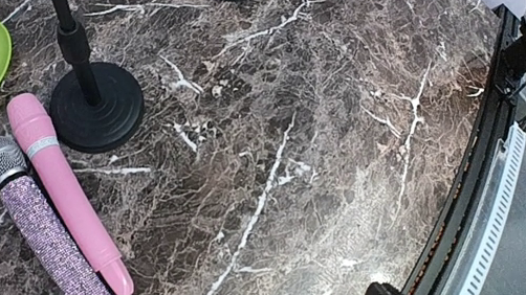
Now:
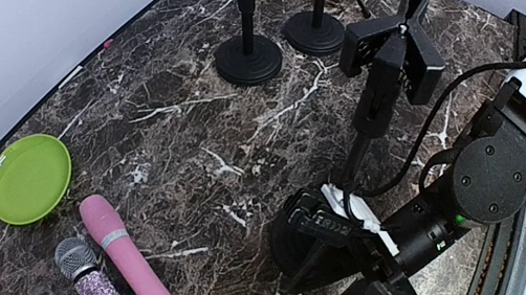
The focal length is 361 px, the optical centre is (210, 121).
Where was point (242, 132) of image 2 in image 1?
[208, 47]
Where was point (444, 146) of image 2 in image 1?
[415, 113]
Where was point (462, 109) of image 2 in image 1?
[438, 81]
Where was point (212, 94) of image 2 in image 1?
[181, 1]
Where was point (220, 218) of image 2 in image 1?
[169, 137]
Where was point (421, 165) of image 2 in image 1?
[390, 126]
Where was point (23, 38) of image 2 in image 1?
out of view
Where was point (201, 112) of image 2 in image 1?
[166, 17]
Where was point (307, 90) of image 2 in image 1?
[285, 19]
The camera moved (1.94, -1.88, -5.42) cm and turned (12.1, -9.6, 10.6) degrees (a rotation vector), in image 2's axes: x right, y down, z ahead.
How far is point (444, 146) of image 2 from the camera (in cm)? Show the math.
In image 1: (415, 113)
Lens distortion: too large to triangulate
Depth ≈ 45.2 cm
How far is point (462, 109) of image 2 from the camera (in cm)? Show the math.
In image 1: (438, 81)
Lens distortion: too large to triangulate
Depth ≈ 48.5 cm
